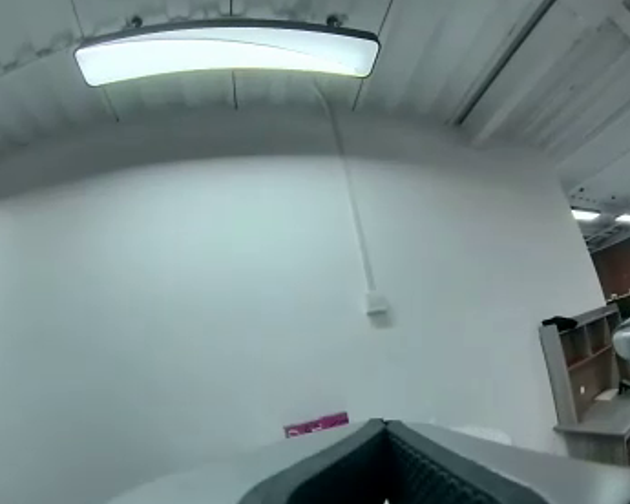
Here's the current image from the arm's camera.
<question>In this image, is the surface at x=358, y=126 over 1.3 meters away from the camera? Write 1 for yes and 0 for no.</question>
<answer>1</answer>
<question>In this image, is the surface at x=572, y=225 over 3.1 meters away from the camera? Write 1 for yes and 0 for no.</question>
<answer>0</answer>
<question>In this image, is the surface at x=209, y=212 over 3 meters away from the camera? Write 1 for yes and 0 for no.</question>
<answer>0</answer>
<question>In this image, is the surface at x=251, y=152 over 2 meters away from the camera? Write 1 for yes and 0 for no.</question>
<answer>0</answer>
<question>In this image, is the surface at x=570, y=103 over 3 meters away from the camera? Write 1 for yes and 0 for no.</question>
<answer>0</answer>
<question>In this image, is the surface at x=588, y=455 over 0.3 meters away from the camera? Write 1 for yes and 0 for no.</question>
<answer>1</answer>
